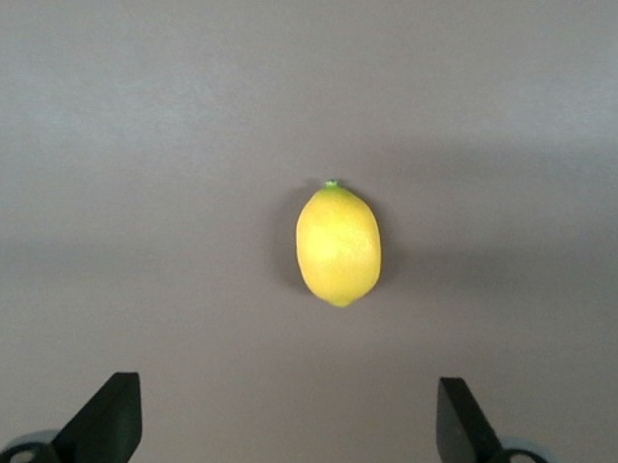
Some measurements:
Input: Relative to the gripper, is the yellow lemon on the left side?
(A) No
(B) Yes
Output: (A)
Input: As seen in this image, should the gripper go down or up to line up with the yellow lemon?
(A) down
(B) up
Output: (B)
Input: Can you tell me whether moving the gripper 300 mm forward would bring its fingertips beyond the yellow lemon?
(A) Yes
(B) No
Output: (A)
